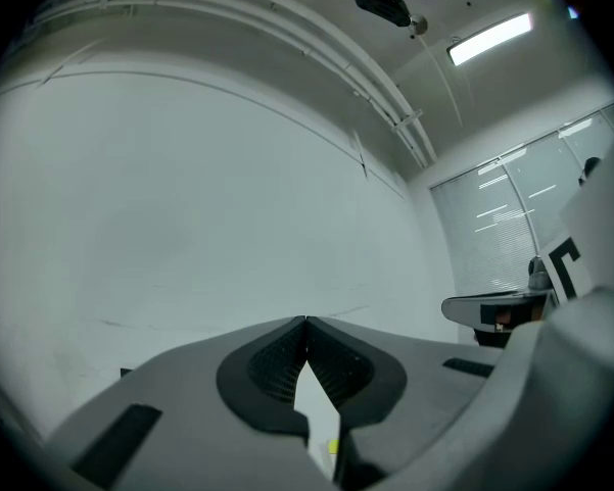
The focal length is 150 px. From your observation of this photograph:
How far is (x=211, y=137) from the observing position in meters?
0.483

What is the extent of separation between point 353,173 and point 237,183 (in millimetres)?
868

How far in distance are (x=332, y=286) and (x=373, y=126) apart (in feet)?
8.488

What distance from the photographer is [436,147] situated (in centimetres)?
168.2

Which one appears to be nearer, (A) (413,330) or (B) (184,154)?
(B) (184,154)

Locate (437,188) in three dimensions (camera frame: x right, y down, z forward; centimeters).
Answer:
(182.2, -78.8, 170.0)

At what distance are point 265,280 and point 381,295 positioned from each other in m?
0.707

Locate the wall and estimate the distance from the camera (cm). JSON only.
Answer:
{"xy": [183, 205], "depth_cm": 38.7}

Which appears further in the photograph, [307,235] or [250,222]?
[307,235]

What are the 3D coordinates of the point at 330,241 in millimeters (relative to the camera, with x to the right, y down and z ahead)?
(108, -19, 707)

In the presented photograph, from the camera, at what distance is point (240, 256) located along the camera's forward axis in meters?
0.460

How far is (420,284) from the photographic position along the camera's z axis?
51.94 inches

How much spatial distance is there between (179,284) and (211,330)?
154 mm

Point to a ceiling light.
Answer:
[488,38]

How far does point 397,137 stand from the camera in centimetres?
218.4

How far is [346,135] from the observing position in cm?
130.8

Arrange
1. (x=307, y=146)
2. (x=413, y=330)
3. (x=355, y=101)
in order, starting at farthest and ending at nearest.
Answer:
(x=355, y=101), (x=413, y=330), (x=307, y=146)

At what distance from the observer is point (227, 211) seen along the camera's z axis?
46.7cm

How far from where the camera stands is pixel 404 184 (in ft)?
6.463
